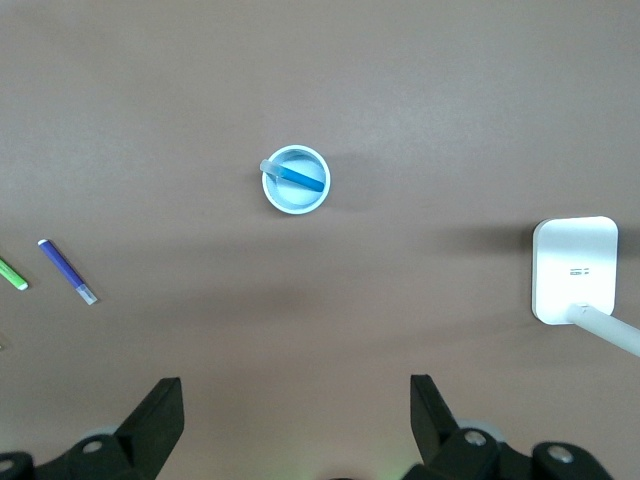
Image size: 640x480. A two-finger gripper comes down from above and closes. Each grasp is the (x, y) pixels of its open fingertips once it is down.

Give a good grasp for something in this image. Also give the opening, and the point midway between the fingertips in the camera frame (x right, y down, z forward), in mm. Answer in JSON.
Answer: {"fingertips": [[263, 193], [326, 205]], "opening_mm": 90, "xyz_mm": [-38, -59, 545]}

